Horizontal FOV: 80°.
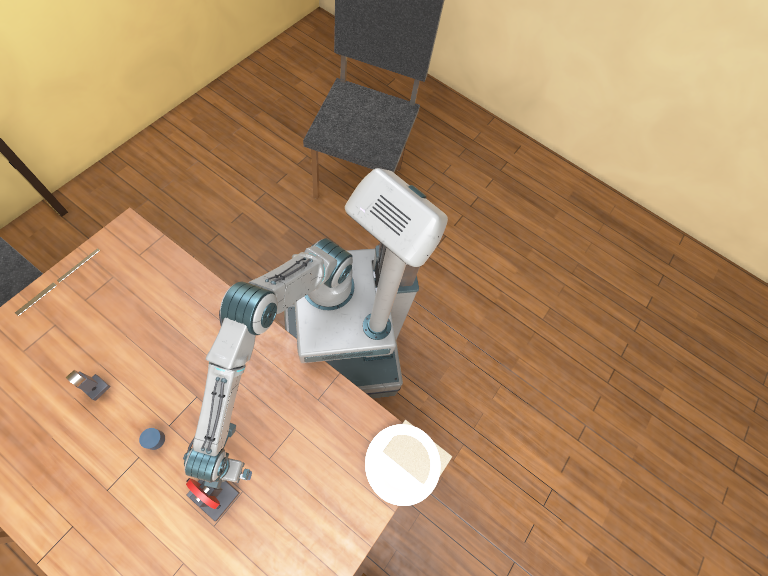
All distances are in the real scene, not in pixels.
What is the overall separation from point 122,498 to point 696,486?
2.433 meters

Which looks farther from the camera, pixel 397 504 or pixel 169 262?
pixel 169 262

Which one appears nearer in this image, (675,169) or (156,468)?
(156,468)

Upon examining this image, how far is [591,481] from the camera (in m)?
2.143

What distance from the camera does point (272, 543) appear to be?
49.66 inches

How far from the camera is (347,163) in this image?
2.763 metres

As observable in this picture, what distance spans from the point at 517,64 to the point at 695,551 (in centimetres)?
267.1

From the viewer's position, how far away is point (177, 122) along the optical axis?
9.027ft

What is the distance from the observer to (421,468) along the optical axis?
1.374 meters

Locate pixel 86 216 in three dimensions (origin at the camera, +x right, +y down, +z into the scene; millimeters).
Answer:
(-1582, -380, 2427)

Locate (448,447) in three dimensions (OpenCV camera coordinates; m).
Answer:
(0.302, 0.746, 2.136)

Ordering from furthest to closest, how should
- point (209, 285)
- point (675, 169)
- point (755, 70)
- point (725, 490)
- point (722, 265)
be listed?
1. point (722, 265)
2. point (675, 169)
3. point (725, 490)
4. point (755, 70)
5. point (209, 285)

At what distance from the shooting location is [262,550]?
1.252m

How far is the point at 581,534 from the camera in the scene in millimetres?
2042

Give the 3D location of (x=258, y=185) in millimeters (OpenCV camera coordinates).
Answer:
(-722, -590, 2627)

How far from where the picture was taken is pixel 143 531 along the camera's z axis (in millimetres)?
1240

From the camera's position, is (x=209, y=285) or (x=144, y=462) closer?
(x=144, y=462)

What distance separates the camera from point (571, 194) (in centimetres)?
285.4

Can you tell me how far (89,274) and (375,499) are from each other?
1.182 meters

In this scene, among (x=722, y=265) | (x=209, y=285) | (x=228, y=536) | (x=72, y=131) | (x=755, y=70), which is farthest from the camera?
(x=722, y=265)

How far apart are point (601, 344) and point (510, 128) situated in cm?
151.9

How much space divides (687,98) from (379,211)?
2286 mm

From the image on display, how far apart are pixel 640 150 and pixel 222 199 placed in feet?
7.873
